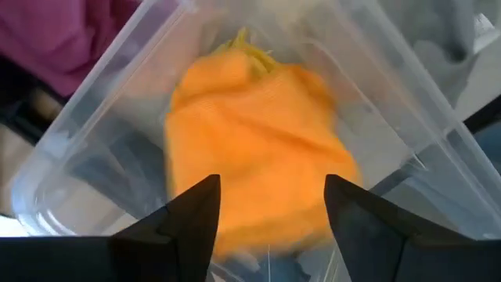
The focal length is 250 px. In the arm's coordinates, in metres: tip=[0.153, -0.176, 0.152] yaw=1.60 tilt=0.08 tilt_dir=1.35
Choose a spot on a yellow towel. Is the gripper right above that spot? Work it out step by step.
Yellow towel: at (241, 42)
Where the gripper would land: (248, 100)
Offset right in the image: about -0.007 m
Offset up in the image: about 0.060 m
Image right, in the arm's axes = (cos(yaw), sin(yaw)) = (cos(1.60), sin(1.60)) = (-0.029, 1.000)
Image up, in the arm's axes = (-sin(yaw), cos(yaw)) = (-1.000, -0.029)
Move = offset right * image right + offset up * image up = -0.007 * (-0.029, 1.000) + 0.060 * (-1.000, -0.029) = (-0.060, -0.009) m
Goal = tip + move = (0.153, -0.176) + (-0.060, -0.009) = (0.093, -0.185) m
Distance to move = sqrt((-0.060)^2 + (-0.009)^2) = 0.061 m
Lined up (within 0.02 m)? 0.061 >= 0.02, so no
